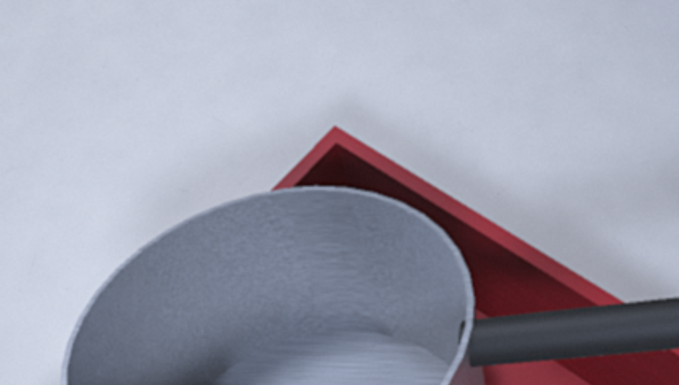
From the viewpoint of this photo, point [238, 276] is 23 inches away.
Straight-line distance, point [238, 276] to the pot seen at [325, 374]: 3 inches.
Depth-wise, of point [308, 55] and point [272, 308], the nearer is point [272, 308].
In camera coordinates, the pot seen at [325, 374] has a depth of 23 inches.
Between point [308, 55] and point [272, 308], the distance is 13 inches.
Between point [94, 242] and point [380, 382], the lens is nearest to point [380, 382].
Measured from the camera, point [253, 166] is 32 inches away.
